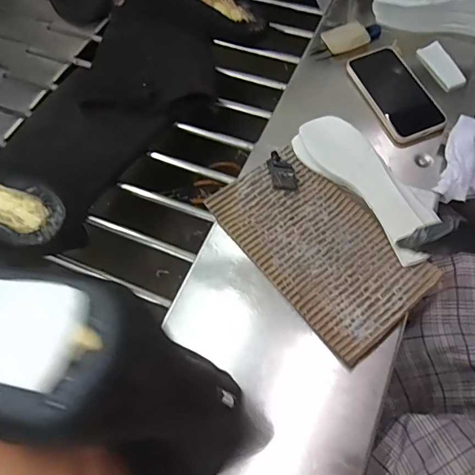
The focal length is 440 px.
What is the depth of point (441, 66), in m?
0.641
